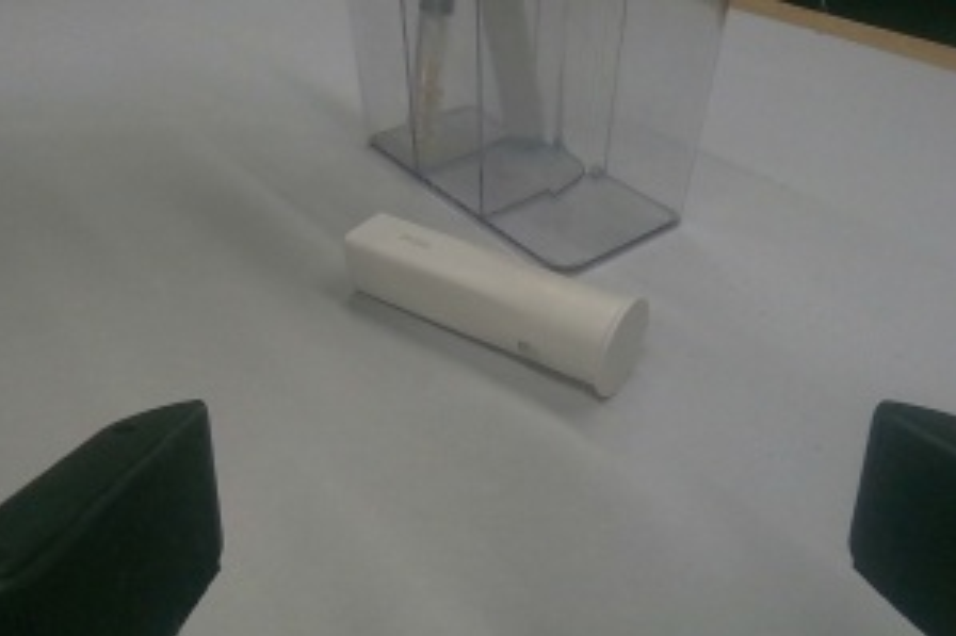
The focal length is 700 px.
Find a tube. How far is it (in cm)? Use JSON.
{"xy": [497, 302], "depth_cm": 18.1}
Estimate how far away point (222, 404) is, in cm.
18.3
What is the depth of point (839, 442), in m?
0.17
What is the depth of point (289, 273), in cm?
22.6
